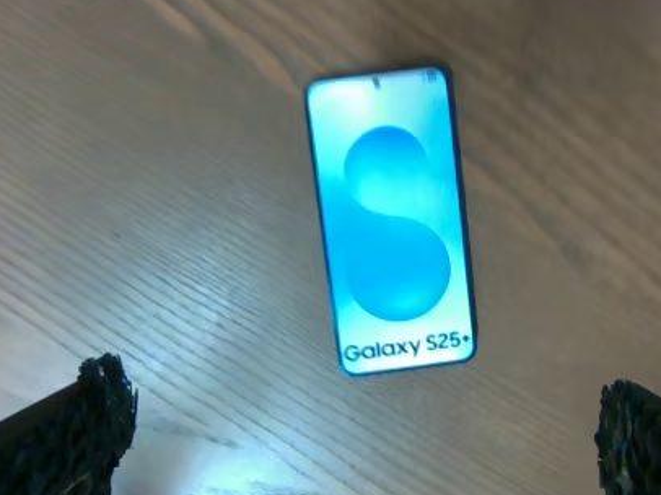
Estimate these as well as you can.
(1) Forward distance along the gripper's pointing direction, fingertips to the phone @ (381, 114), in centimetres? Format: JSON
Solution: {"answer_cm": 19.7}
